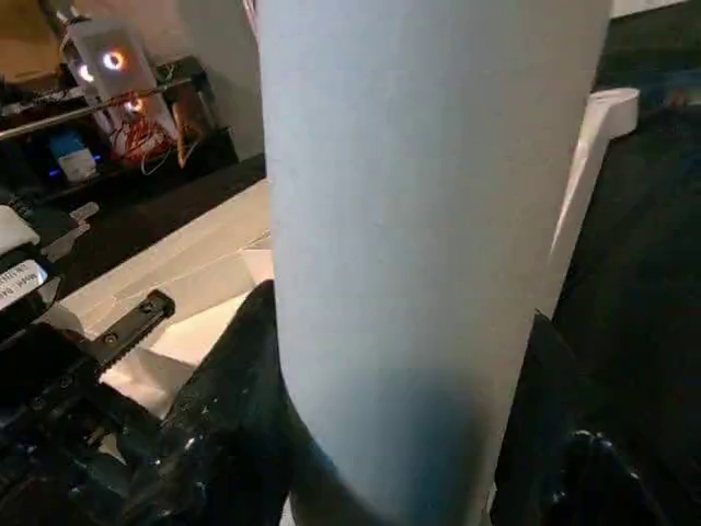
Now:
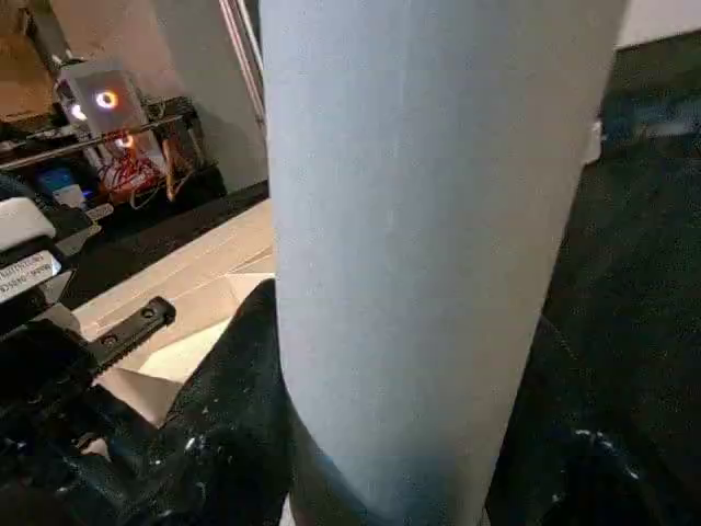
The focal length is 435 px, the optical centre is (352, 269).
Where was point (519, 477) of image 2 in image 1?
on the gripper
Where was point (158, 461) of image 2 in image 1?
on the gripper
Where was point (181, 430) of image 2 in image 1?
on the gripper
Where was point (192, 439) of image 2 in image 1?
on the gripper
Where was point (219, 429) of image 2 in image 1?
on the gripper
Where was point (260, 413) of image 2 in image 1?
on the gripper
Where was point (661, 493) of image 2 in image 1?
on the gripper
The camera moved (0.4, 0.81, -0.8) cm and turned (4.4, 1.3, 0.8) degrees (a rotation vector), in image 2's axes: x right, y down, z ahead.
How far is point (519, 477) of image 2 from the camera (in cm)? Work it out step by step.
Same point in image 1: it moves with the camera, so can't triangulate
Estimated depth: about 7.0 cm
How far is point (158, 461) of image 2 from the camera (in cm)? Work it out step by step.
Same point in image 1: it moves with the camera, so can't triangulate
Estimated depth: about 5.7 cm
